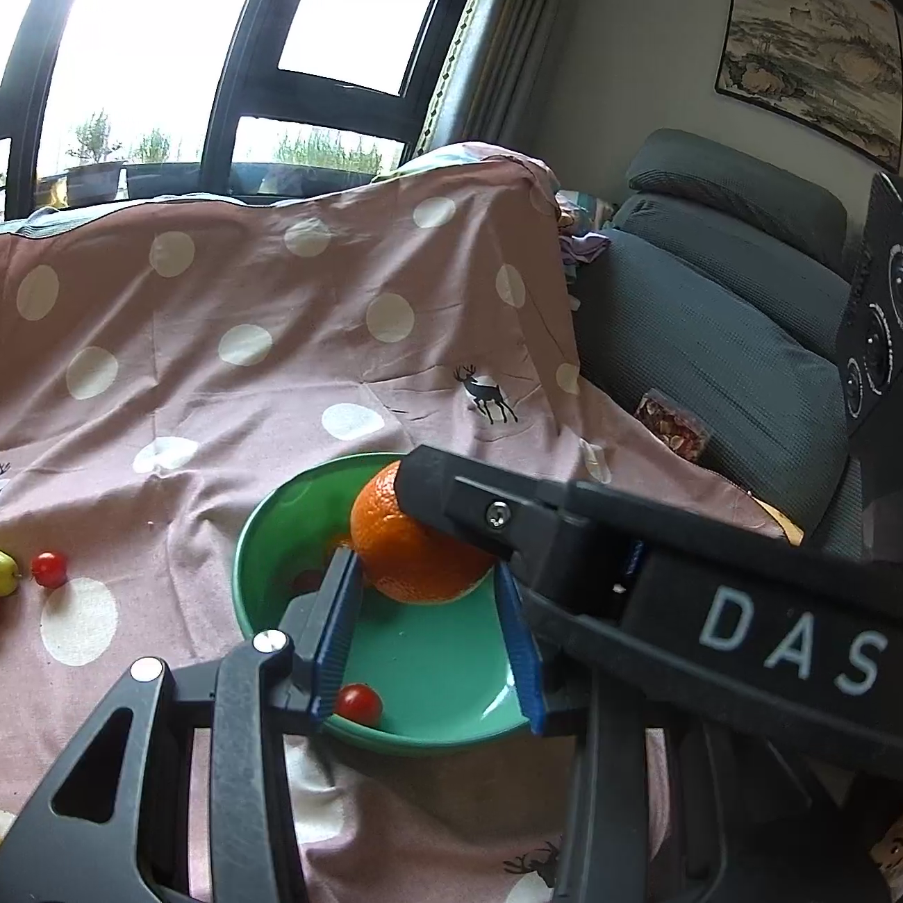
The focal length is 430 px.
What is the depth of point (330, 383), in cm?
49.6
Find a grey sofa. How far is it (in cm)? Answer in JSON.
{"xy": [710, 362], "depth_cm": 58.6}
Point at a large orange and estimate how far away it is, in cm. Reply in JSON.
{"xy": [412, 556], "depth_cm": 10.6}
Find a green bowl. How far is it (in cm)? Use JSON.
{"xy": [252, 549], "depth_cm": 21.9}
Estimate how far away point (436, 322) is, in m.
0.564
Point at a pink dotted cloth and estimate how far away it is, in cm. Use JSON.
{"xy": [189, 390], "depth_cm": 40.8}
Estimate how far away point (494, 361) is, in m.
0.585
